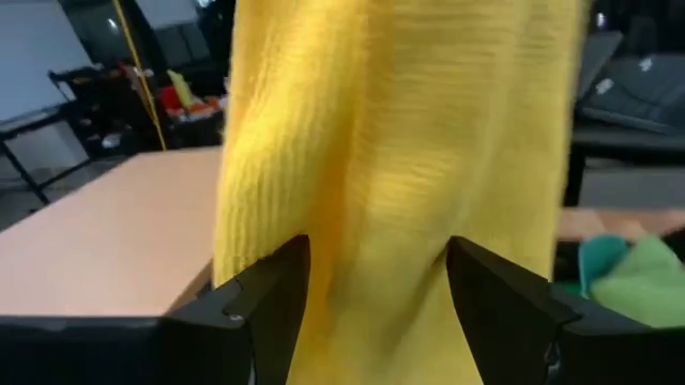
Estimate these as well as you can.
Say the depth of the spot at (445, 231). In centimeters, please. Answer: 10.5
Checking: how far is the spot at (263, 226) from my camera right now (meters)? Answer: 0.090
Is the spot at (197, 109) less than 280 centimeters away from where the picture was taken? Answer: Yes.
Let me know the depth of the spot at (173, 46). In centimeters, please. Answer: 316.1
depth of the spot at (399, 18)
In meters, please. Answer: 0.094
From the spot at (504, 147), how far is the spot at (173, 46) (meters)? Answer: 3.716
